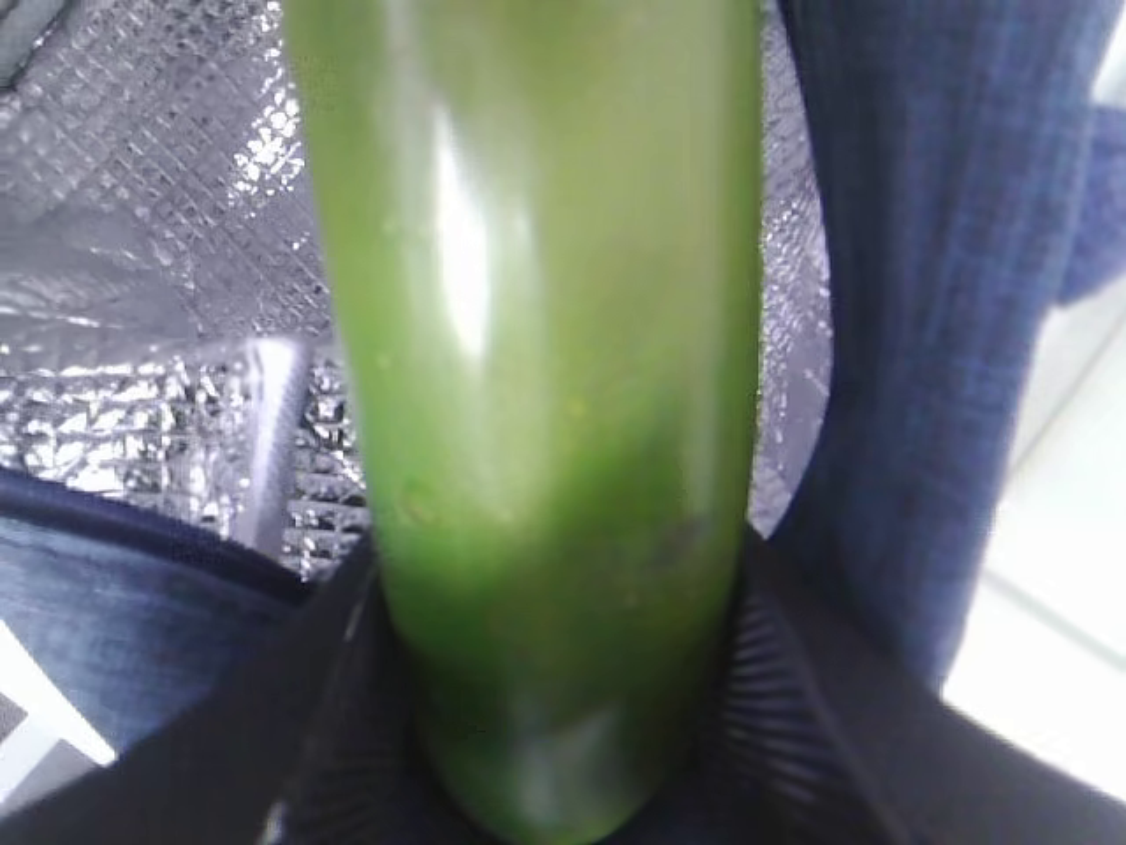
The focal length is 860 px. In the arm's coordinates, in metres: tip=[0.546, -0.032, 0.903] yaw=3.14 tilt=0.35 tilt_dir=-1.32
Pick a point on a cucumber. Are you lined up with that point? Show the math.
Cucumber: pixel (537, 175)
Spot straight below the gripper: (558, 571)
Error right in the picture ≈ 0.002 m
Error up in the picture ≈ 0.047 m
Picture right, in the arm's axes = (cos(yaw), sin(yaw)) = (cos(3.14), sin(3.14)) = (-1.000, 0.002)
Picture up, in the arm's axes = (-sin(yaw), cos(yaw)) = (-0.002, -1.000)
Move = error right × picture right + error up × picture up = 0.002 × (-1.000, 0.002) + 0.047 × (-0.002, -1.000) = (-0.002, -0.047) m
Goal = tip + move = (0.546, -0.032) + (-0.002, -0.047) = (0.544, -0.079) m
Distance to move = √((-0.002)² + (-0.047)²) = 0.047 m
Lined up (within 0.02 m)? 0.047 ≥ 0.02, so no
